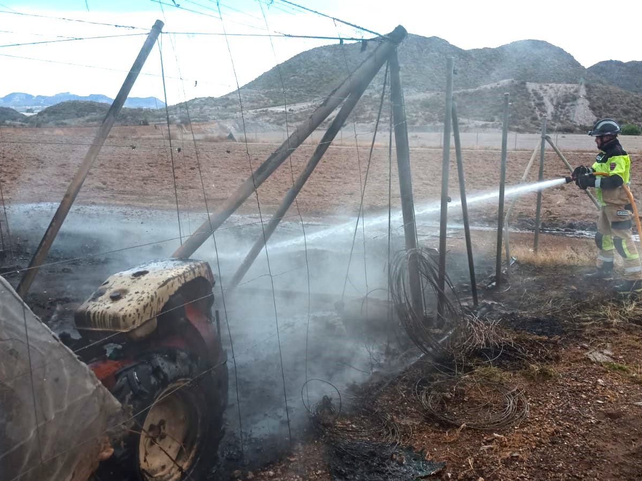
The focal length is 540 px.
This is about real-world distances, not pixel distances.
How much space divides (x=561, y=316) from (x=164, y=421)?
5413mm

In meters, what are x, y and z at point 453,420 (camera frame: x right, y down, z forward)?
(1.14, 1.55, 4.68)

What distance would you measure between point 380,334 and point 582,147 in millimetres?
33974

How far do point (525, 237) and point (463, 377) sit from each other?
7.21 metres

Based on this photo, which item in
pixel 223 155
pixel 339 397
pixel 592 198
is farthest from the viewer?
pixel 223 155

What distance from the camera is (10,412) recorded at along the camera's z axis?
8.11 feet

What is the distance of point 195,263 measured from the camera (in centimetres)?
428

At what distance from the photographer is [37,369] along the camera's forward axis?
2522 mm

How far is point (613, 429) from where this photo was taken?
14.6 feet

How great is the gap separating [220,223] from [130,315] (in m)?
1.80

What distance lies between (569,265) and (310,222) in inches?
232

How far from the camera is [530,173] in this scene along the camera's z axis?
21534 millimetres

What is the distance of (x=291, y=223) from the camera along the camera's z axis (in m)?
12.6

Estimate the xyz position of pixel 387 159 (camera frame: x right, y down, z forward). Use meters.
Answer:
(2.86, -3.53, 23.45)

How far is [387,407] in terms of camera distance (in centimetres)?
496

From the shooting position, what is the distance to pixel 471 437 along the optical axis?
445 cm

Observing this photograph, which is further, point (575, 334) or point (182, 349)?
point (575, 334)

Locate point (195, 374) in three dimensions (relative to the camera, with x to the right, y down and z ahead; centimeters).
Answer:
(-90, 96, 380)

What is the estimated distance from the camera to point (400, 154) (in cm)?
608

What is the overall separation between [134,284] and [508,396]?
11.4 ft

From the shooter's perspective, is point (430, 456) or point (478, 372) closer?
point (430, 456)

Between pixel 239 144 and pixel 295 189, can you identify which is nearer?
pixel 295 189

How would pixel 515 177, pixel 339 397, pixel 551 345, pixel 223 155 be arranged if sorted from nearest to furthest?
pixel 339 397, pixel 551 345, pixel 515 177, pixel 223 155
